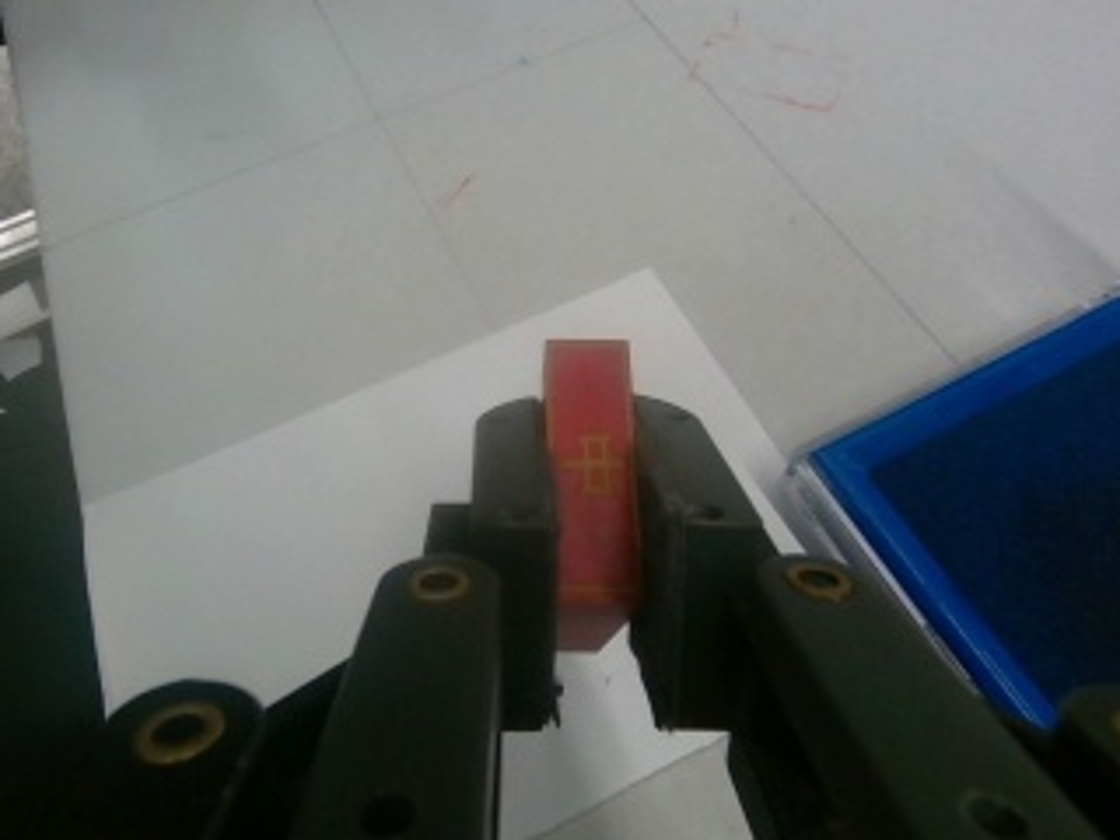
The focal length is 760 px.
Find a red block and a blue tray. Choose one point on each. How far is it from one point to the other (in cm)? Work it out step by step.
Red block: pixel (589, 379), depth ≈ 9.8 cm
Blue tray: pixel (1048, 491), depth ≈ 14.2 cm
Gap in the image plane ≈ 9.3 cm
Depth gap = 14.2 - 9.8 = 4.4 cm
Straight-line distance = sqrt(gap in the image plane^2 + depth gap^2) = sqrt(9.3^2 + 4.4^2) = 10.3 cm
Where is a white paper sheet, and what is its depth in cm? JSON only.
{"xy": [243, 551], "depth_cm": 17.0}
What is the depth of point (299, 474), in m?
0.18
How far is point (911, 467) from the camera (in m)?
0.15
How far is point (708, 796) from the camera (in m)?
0.14
